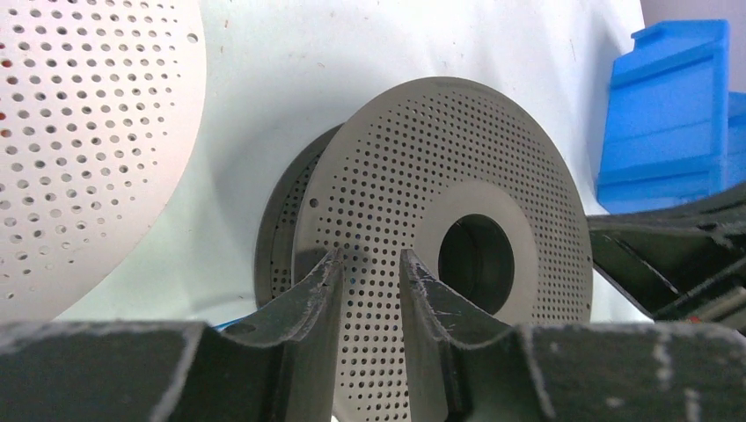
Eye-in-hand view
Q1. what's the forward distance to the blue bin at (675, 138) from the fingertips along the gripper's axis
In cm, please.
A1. 21.7 cm

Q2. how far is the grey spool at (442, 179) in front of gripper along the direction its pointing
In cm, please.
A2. 5.4 cm

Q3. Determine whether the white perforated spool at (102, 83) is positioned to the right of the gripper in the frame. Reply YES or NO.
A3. NO

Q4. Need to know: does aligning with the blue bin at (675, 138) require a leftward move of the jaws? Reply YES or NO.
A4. NO

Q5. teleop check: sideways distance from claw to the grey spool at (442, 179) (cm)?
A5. right 3.5 cm

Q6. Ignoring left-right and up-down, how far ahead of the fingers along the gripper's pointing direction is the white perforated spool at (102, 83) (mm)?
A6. 20 mm

